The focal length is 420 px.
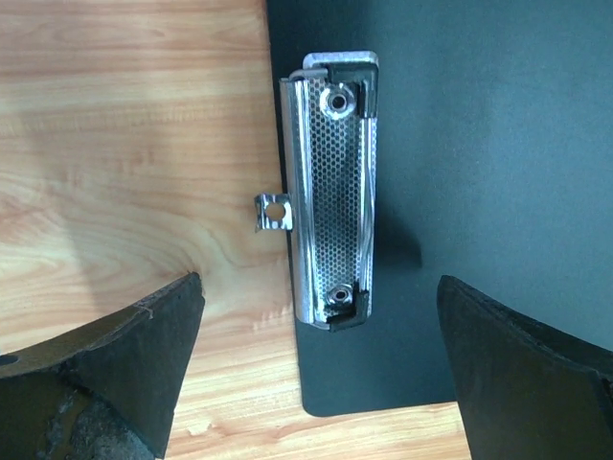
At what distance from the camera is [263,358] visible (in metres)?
0.176

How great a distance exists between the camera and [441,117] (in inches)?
5.39

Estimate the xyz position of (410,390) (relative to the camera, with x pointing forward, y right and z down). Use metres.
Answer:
(0.197, 0.050, 0.078)

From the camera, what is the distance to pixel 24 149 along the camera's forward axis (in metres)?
0.125

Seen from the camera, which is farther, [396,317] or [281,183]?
[396,317]

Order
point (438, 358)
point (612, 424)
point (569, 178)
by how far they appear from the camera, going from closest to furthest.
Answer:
point (612, 424), point (569, 178), point (438, 358)

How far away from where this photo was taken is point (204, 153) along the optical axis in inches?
5.23

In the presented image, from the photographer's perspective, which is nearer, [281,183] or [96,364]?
[96,364]

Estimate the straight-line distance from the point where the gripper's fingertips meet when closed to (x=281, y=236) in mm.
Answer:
21

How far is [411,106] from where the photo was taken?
0.134 m

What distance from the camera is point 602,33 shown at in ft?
0.431

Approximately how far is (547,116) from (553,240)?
54 millimetres

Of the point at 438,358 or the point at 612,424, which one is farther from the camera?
the point at 438,358

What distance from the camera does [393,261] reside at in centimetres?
16.0

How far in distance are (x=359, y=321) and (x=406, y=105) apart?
8.0 centimetres

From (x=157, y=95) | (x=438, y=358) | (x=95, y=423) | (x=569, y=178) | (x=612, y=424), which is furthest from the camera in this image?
(x=438, y=358)

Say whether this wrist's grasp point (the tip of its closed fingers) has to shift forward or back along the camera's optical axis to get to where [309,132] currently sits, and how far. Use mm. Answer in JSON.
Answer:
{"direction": "back", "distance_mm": 27}

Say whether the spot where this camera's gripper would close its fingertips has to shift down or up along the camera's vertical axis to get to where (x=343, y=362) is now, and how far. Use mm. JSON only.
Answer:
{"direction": "down", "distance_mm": 40}

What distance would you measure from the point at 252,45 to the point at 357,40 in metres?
0.031

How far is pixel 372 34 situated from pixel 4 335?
6.47 inches

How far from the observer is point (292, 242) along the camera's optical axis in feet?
0.478

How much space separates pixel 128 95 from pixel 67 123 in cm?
2.0

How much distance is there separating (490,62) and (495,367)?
0.094 meters

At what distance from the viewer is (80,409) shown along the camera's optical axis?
0.246ft

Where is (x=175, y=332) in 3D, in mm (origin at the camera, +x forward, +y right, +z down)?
(123, -38, 30)

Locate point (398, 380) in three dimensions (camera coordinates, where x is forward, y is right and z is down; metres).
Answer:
(0.192, 0.044, 0.071)

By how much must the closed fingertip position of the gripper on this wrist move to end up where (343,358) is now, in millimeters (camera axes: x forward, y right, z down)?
(32, 12, 38)
